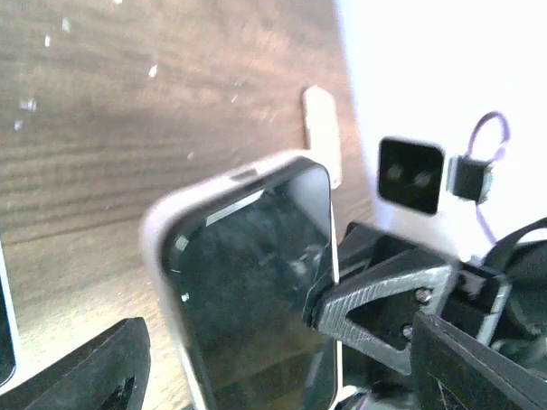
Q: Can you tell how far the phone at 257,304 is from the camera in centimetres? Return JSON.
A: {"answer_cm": 13.3}
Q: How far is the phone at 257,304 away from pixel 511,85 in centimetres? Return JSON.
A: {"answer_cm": 66.2}
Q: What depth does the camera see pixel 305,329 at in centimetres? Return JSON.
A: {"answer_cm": 15.6}
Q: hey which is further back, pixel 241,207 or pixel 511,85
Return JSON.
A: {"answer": "pixel 511,85"}
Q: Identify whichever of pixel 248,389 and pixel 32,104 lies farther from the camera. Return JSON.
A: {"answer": "pixel 32,104"}
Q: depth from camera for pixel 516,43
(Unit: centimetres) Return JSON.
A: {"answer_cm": 58.0}
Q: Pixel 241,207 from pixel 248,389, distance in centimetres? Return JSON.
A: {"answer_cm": 8.0}
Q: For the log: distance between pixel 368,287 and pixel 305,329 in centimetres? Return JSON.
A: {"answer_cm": 3.5}
